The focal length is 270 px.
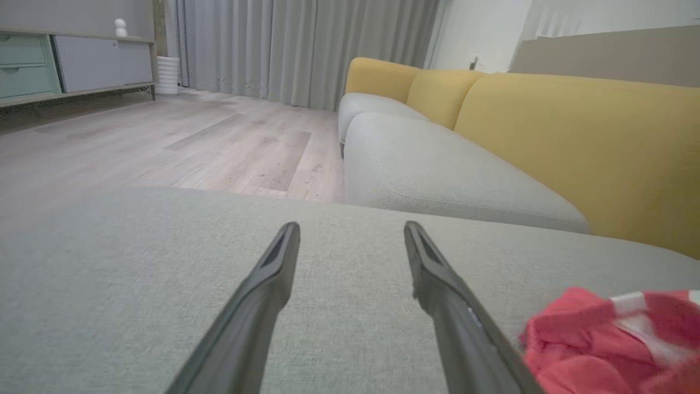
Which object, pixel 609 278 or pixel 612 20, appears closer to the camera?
pixel 609 278

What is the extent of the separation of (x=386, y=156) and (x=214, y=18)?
3.42 m

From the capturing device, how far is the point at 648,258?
0.41m

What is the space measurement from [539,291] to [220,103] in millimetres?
3142

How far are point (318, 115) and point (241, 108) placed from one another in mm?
832

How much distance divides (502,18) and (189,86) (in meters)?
3.39

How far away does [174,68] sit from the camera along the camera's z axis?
2576 millimetres

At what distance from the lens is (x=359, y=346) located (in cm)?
18.6

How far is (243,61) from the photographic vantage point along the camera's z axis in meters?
3.19

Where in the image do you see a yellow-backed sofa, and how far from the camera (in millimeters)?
(575,148), 763 millimeters

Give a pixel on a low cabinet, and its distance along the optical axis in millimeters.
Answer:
(82, 66), 1584 millimeters

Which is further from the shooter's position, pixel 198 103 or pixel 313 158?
pixel 198 103

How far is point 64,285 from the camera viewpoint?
196 millimetres

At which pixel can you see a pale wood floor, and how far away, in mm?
[163,148], 1440 mm

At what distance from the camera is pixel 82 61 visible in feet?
5.18

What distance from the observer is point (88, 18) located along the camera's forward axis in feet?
6.16

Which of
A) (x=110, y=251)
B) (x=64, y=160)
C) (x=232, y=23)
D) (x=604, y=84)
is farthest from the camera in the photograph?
(x=232, y=23)

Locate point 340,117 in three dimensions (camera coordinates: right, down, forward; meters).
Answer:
(-0.064, -0.667, 1.964)

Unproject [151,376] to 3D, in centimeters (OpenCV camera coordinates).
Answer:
(-11.5, 9.7, 15.0)

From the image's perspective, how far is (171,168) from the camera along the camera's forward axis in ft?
4.04
